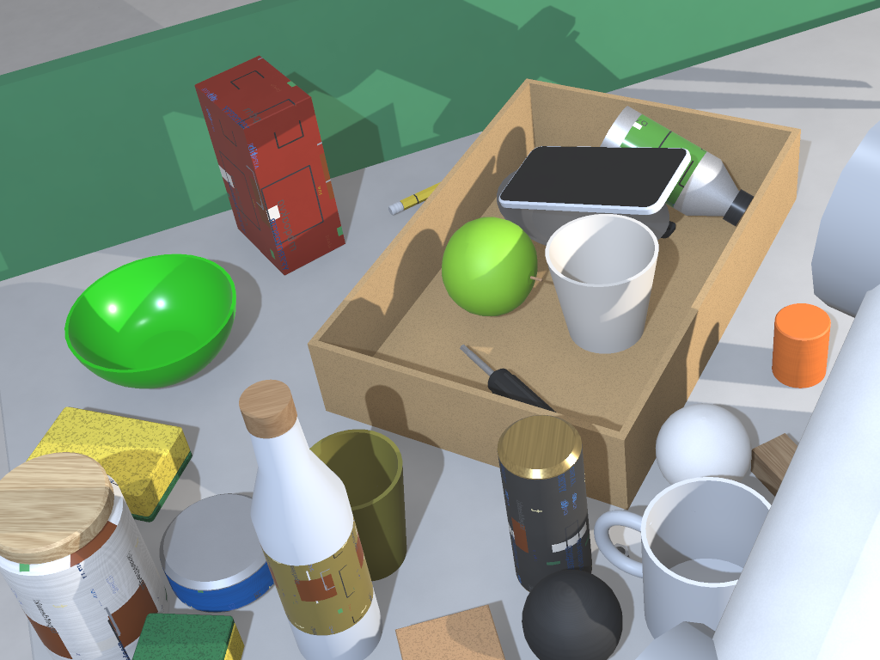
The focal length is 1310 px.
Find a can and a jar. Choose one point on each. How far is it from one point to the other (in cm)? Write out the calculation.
Can: pixel (215, 555), depth ≈ 91.5 cm
Jar: pixel (76, 558), depth ≈ 81.8 cm
Gap across the image ≈ 7.1 cm
Depth gap = 91.5 − 81.8 = 9.7 cm
Straight-line distance = √(gap across the image² + depth gap²) = √(7.1² + 9.7²) = 12.0 cm
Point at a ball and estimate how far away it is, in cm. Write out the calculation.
Pixel: (572, 617)
Opposite edges: (522, 614), (621, 614)
Span in pixels = 621 − 522 = 99 px
Real span ≈ 6.2 cm
Depth = focal length × real span ÷ span in pixels = 1310 × 6.2 ÷ 99 = 82.0 cm
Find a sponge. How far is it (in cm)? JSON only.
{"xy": [124, 454], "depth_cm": 99.9}
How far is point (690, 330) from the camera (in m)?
0.967
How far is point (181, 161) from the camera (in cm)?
129.5
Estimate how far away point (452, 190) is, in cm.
113.8
